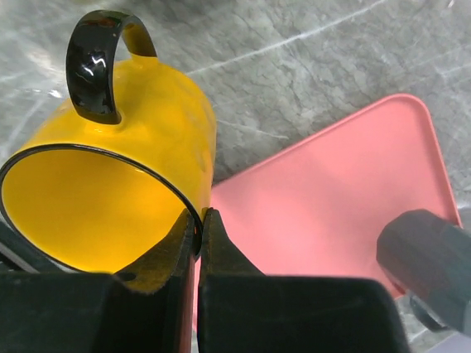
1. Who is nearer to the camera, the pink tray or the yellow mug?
the yellow mug
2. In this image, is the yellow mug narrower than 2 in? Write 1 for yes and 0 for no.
0
